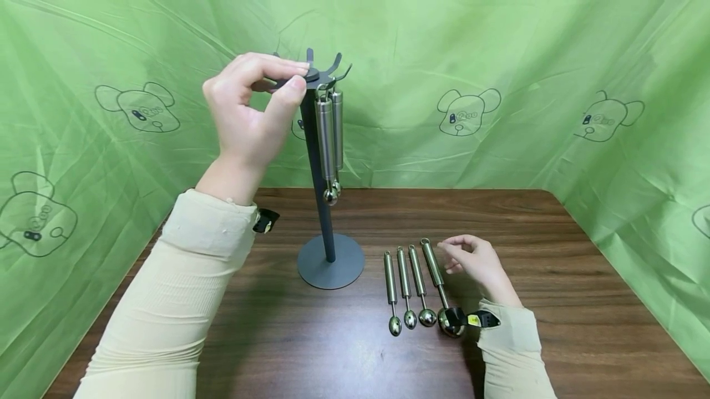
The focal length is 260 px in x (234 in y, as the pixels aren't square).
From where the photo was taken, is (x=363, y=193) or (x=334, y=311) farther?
(x=363, y=193)

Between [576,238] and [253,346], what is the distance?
721 mm

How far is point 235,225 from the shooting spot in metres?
0.231

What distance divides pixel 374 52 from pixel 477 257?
0.398m

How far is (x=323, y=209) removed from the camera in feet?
1.318

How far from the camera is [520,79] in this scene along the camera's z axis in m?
0.472

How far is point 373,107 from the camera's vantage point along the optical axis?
49.2 cm

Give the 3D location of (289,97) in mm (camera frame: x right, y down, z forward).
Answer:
(-49, -82, 187)

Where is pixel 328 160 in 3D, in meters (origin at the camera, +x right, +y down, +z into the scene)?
(-0.032, -0.047, 0.287)

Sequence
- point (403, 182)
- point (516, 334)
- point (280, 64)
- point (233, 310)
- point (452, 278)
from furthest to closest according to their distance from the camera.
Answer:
point (403, 182), point (452, 278), point (233, 310), point (516, 334), point (280, 64)

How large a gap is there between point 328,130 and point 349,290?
1.182 feet

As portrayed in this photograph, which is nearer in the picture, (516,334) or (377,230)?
(516,334)

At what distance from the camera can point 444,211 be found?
642mm

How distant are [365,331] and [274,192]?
0.431 meters

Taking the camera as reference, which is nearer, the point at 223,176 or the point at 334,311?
the point at 223,176

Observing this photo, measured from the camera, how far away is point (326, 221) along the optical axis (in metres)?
0.422

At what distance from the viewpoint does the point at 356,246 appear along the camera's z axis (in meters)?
0.564

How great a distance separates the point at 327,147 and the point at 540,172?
65.2 centimetres

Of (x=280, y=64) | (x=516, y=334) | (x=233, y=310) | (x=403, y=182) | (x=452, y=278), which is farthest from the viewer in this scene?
(x=403, y=182)

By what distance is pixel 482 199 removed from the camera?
0.690 meters

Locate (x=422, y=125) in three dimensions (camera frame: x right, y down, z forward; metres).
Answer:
(0.137, -0.169, 0.538)

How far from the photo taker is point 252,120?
0.675 ft

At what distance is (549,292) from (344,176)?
0.503 m
